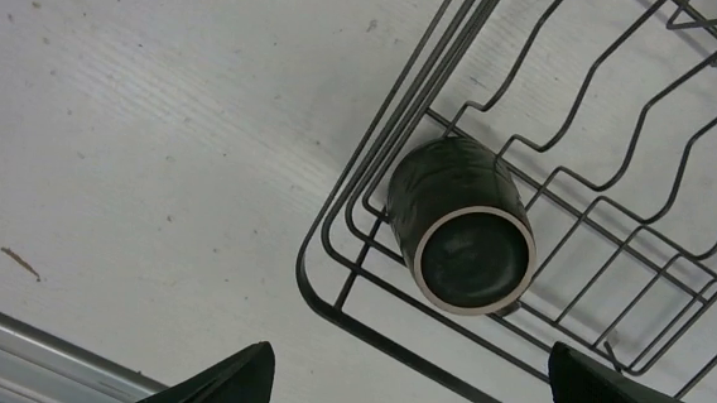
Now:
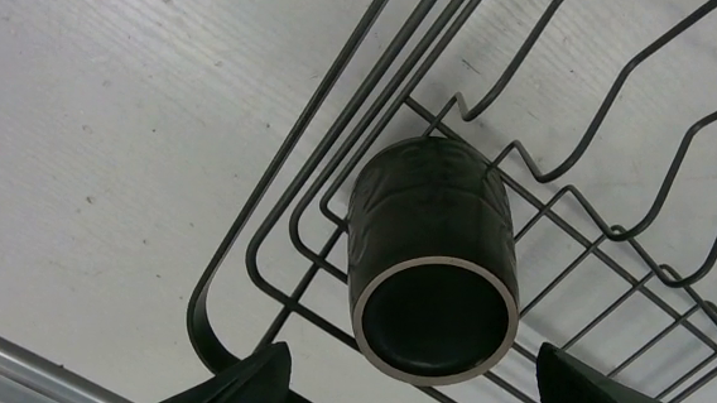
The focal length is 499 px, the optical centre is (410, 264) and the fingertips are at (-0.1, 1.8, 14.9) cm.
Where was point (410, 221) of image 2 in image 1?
[446, 190]
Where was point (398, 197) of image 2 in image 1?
[433, 177]
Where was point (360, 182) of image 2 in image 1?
[399, 174]
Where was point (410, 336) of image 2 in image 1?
[458, 273]
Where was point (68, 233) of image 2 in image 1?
[151, 249]
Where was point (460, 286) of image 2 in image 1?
[492, 226]
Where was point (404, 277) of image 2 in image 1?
[450, 224]
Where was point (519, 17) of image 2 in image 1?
[511, 40]
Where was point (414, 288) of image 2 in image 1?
[458, 233]
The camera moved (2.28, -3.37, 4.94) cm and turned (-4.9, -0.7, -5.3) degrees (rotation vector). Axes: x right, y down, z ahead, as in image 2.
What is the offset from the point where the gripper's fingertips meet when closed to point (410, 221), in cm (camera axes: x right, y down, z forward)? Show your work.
In image 1: (446, 190)
Lens distortion: small
Corrected for the turn = (446, 190) rotated by (4.9, 0.7, 5.3) degrees = (462, 150)
Parallax in y = 150 - 221 = -71 px
Pixels from centre = 150 - 264 = -114 px
Depth = (focal length * move down - pixels from centre * move ahead) / parallax = (499 * (-3.37) - (-114) * 4.94) / (-71) = (-1681.63 - (-563.16)) / (-71) = -1118.47 / (-71) = 15.8 cm
Right of the camera = (x - centre x) * depth / focal length = (410 - 410) * 15.8 / 499 = 0.0 cm
Down from the camera = (y - centre y) * depth / focal length = (221 - 264) * 15.8 / 499 = -1.4 cm
From the fingertips = (right, down, depth) - fingertips = (0.0, -1.4, 15.8) - (-0.1, 1.8, 14.9) = (0.1, -3.2, 0.9) cm
Would closing now pinch that exact spot? no
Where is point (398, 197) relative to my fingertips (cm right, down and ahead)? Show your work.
In image 1: (433, 177)
Lens distortion: small
Corrected for the turn = (433, 177) rotated by (4.9, 0.7, 5.3) degrees = (450, 135)
Parallax in y = 135 - 197 = -62 px
Pixels from centre = 135 - 264 = -129 px
Depth = (focal length * move down - pixels from centre * move ahead) / parallax = (499 * (-3.37) - (-129) * 4.94) / (-62) = (-1681.63 - (-637.26)) / (-62) = -1044.37 / (-62) = 16.8 cm
Right of the camera = (x - centre x) * depth / focal length = (398 - 410) * 16.8 / 499 = -0.4 cm
Down from the camera = (y - centre y) * depth / focal length = (197 - 264) * 16.8 / 499 = -2.3 cm
From the fingertips = (right, down, depth) - fingertips = (-0.4, -2.3, 16.8) - (-0.1, 1.8, 14.9) = (-0.3, -4.1, 1.9) cm
Would closing now pinch that exact spot? no
